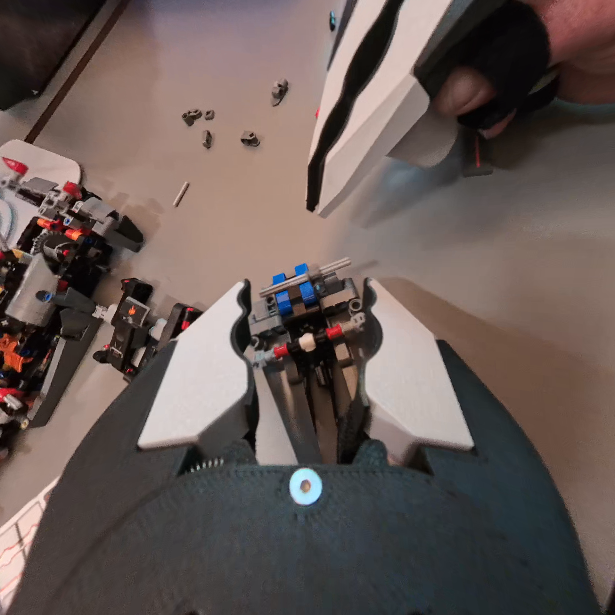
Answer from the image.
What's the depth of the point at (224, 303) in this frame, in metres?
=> Roughly 0.110 metres
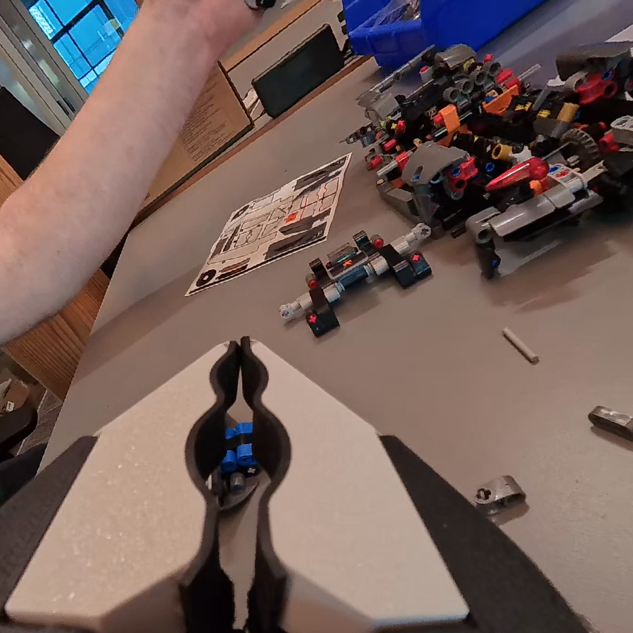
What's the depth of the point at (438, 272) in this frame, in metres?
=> Roughly 0.296 metres
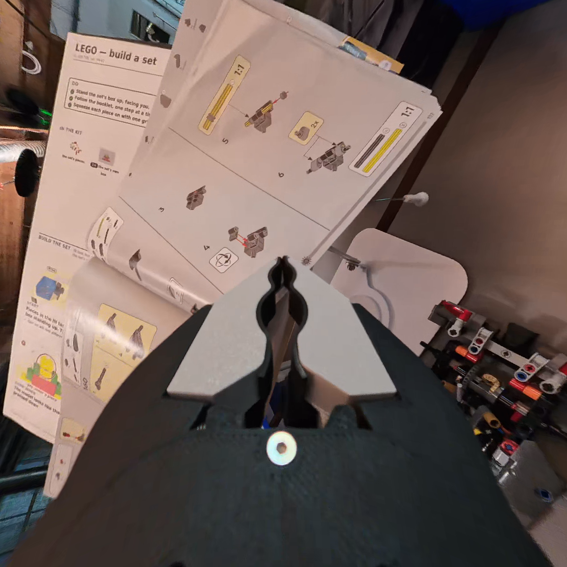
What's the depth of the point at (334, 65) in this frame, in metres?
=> Roughly 0.183 metres
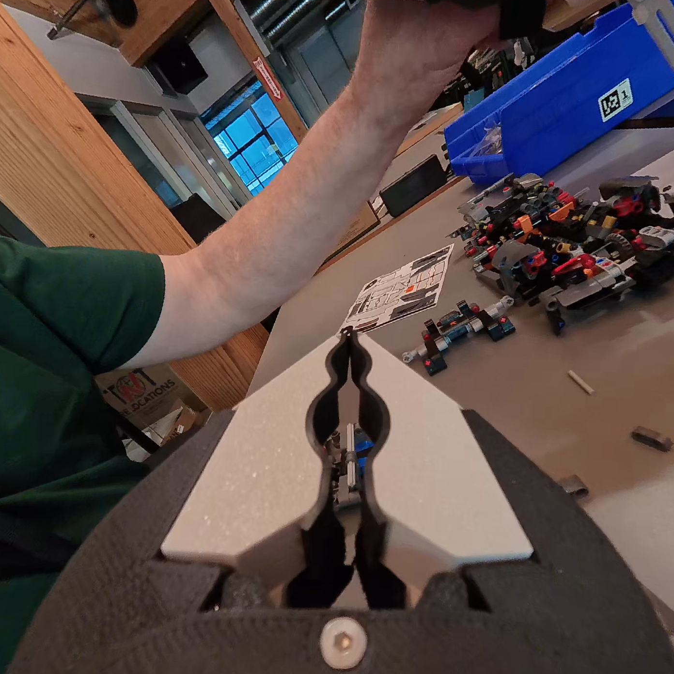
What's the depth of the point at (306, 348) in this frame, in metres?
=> Roughly 0.545 metres
